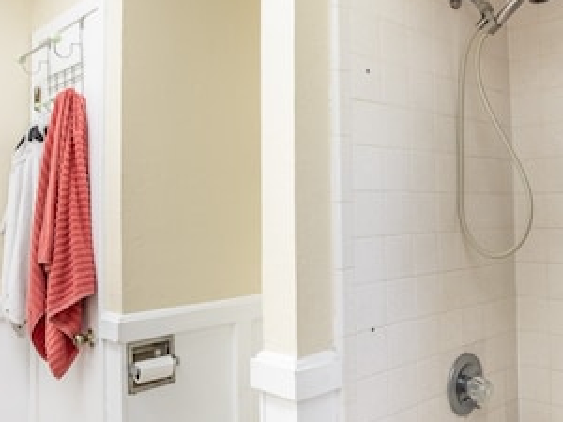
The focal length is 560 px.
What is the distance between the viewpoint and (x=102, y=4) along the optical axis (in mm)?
2059

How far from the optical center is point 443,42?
1.45 metres

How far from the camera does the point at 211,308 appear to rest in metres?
2.09

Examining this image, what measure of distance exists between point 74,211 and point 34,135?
0.47 metres

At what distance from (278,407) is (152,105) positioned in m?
1.20

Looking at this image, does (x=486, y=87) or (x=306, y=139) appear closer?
(x=306, y=139)

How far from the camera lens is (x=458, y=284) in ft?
4.72

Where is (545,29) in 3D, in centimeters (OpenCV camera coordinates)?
(79, -55, 159)

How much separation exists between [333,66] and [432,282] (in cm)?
58

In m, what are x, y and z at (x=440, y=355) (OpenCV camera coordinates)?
(0.41, 0.38, 1.38)

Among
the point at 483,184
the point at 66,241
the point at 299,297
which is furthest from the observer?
the point at 66,241

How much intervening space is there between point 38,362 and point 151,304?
2.72ft

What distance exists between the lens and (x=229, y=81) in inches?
86.1

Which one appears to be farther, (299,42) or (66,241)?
(66,241)

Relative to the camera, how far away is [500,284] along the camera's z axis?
1.57 metres

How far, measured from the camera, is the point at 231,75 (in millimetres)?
2191

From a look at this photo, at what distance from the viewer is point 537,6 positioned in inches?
63.1

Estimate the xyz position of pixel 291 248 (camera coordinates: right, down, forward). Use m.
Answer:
(0.03, 0.08, 1.15)

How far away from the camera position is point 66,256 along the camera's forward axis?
6.82 feet

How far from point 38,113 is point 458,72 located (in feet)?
5.80

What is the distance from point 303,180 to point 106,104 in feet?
3.58

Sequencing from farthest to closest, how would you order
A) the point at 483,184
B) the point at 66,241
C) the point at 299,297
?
1. the point at 66,241
2. the point at 483,184
3. the point at 299,297

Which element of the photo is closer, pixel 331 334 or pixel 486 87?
pixel 331 334
